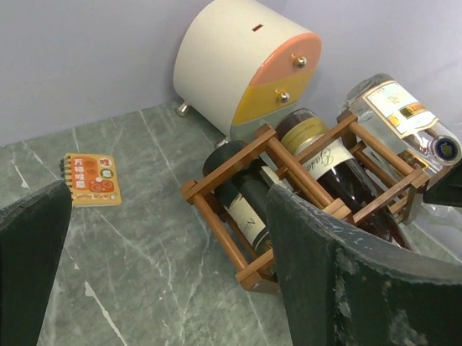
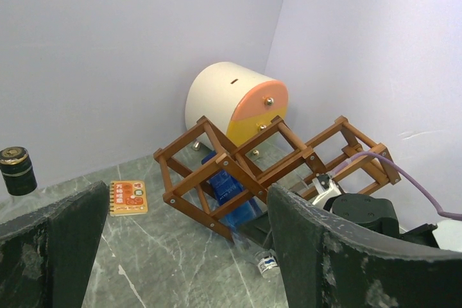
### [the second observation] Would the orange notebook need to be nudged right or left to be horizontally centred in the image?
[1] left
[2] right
2

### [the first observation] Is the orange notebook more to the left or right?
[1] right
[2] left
2

